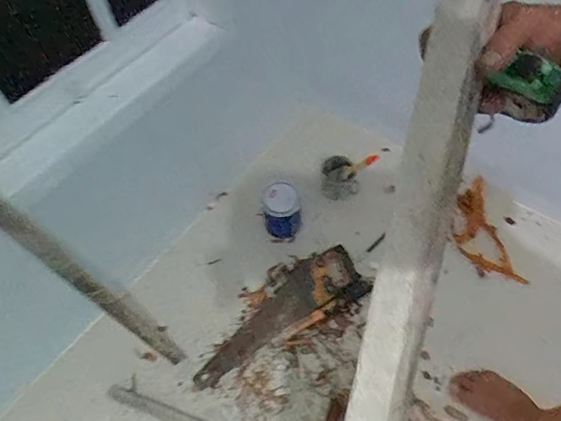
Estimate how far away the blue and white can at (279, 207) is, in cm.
122.2
